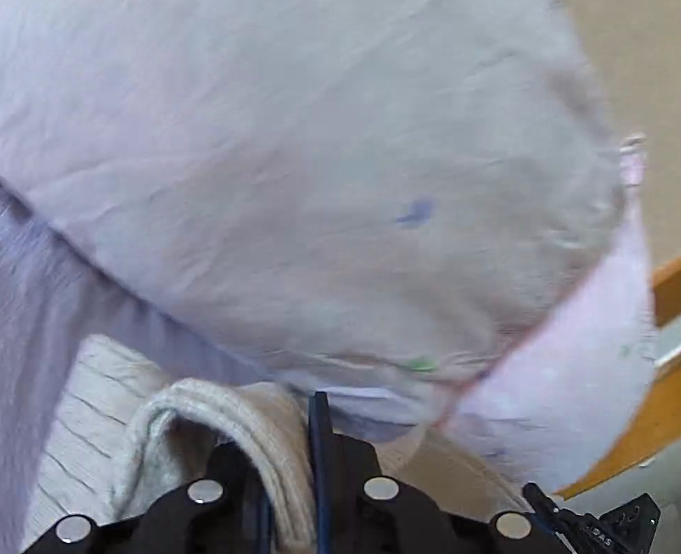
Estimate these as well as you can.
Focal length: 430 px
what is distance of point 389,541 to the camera 6.8 cm
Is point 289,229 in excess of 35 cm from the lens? nope
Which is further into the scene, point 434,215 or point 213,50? point 434,215
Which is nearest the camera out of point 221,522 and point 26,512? point 221,522
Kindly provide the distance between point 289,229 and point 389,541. 12.9 cm
